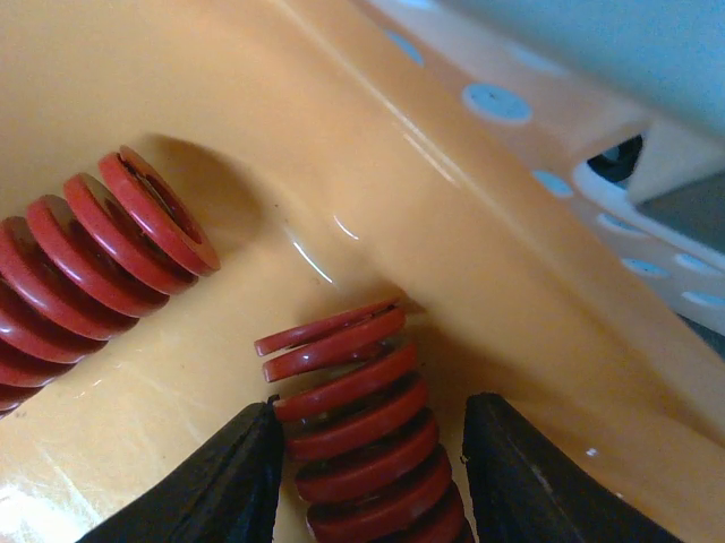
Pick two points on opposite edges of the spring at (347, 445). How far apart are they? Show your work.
Real span ≈ 2.6 cm
Edges: (299, 460), (433, 419)
Apparent span = √((433 − 299)² + (460 − 419)²) = 140 px
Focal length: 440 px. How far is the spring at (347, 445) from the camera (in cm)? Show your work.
Depth = focal length × real span ÷ apparent span = 440 × 2.6 ÷ 140 = 8.2 cm
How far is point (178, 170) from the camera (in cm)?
9.4
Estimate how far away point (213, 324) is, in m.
0.099
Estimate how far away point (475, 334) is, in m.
0.095
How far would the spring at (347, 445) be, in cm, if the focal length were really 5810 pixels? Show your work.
Depth = focal length × real span ÷ apparent span = 5810 × 2.6 ÷ 140 = 107.9 cm
